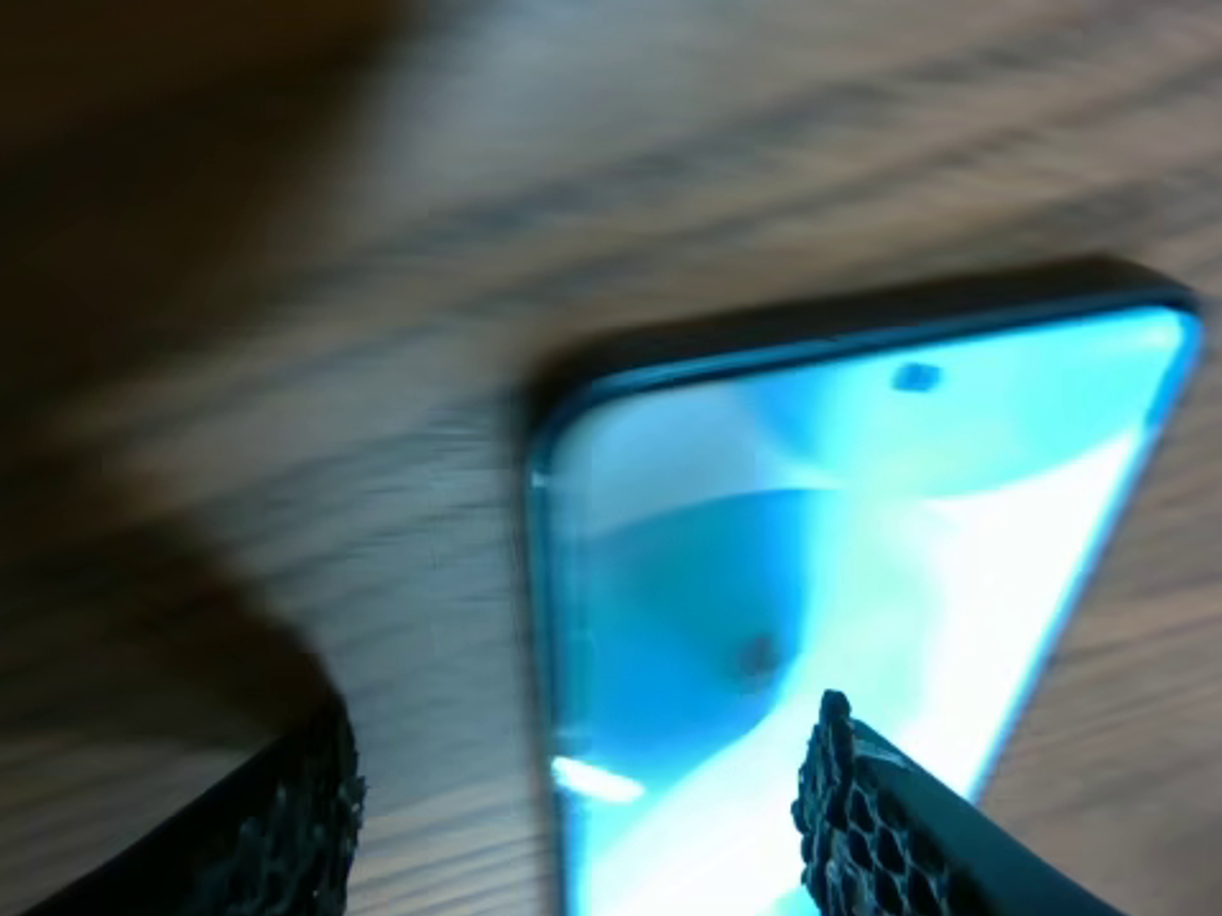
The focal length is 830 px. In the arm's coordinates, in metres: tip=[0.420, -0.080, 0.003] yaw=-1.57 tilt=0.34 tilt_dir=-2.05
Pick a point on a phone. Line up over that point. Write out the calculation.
Phone: pixel (832, 473)
Where the gripper would land: (573, 721)
Gap right in the picture: about 0.028 m
Gap up in the picture: about 0.031 m
Picture right, in the arm's axes = (cos(yaw), sin(yaw)) = (cos(-1.57), sin(-1.57)) = (0.001, -1.000)
Picture up, in the arm's axes = (-sin(yaw), cos(yaw)) = (1.000, 0.001)
Move = gap right * picture right + gap up * picture up = 0.028 * (0.001, -1.000) + 0.031 * (1.000, 0.001) = (0.031, -0.028) m
Target = tip + move = (0.420, -0.080) + (0.031, -0.028) = (0.451, -0.108) m
Distance to move = sqrt(0.031^2 + (-0.028)^2) = 0.042 m
Already lined up (within 0.02 m)? 0.042 >= 0.02, so no
